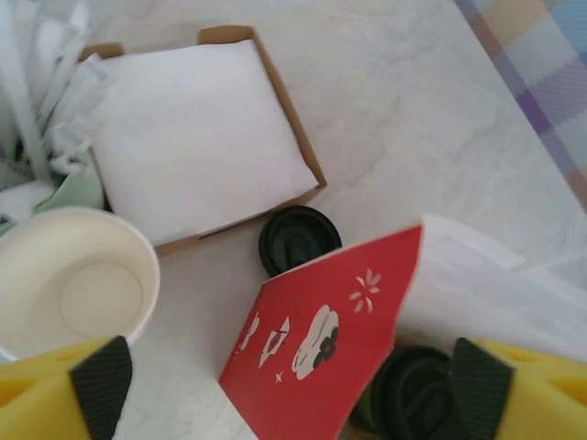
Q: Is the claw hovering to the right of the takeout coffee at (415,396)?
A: No.
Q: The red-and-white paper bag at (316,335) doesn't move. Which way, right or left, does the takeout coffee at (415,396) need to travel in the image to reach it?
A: Left.
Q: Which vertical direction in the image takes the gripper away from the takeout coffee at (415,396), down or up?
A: Up.
